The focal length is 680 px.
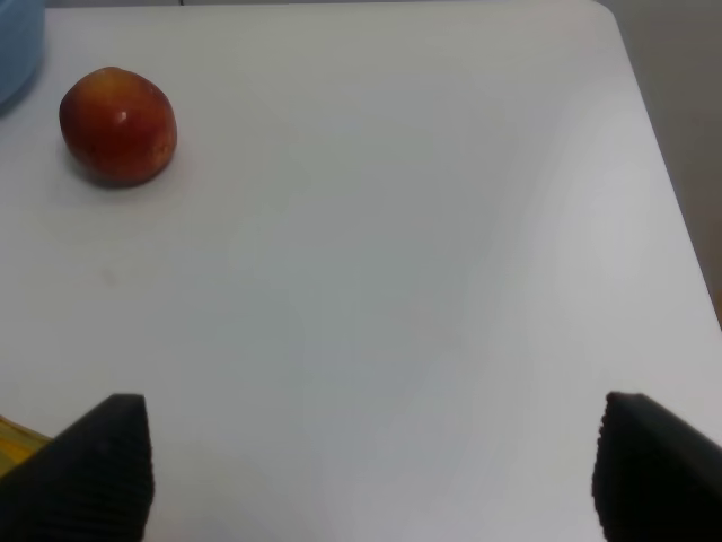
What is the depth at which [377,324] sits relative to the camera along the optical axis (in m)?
0.409

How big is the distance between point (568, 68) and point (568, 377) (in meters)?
0.287

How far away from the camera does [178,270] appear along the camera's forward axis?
439 millimetres

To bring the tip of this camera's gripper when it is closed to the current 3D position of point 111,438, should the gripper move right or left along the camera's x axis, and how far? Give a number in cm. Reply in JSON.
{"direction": "left", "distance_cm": 4.1}

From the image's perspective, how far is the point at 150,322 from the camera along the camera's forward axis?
0.415 metres

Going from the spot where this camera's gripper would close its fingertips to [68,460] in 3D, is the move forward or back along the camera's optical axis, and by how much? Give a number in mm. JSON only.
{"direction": "back", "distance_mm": 28}

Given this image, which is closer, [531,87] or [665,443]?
[665,443]

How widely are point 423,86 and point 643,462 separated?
0.478m

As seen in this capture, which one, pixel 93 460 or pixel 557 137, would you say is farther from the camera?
pixel 557 137

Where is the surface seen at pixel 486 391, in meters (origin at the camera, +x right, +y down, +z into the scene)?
(0.072, 0.065, 0.380)

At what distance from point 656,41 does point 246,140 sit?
427 millimetres

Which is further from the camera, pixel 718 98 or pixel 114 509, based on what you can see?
pixel 718 98

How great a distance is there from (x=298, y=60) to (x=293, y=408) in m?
0.320

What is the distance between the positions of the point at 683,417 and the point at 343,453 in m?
0.183

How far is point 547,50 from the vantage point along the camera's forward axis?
22.45 inches

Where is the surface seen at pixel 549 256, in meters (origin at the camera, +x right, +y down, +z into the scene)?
(0.123, -0.012, 0.438)

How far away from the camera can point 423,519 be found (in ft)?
1.110

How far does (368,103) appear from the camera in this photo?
536mm

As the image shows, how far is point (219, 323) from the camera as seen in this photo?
1.355 feet

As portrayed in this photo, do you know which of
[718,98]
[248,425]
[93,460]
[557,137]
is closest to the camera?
[93,460]

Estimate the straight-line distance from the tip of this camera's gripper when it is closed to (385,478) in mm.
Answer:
244

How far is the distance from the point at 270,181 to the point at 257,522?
24.0cm

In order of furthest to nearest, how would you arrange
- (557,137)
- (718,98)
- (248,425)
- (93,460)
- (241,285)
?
1. (718,98)
2. (557,137)
3. (241,285)
4. (248,425)
5. (93,460)

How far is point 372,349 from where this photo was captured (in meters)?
0.399

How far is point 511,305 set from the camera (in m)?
0.415

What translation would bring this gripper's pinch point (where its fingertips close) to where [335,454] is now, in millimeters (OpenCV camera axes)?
(-17, 64, 240)

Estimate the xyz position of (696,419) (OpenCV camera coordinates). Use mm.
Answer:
(181, 77, 367)
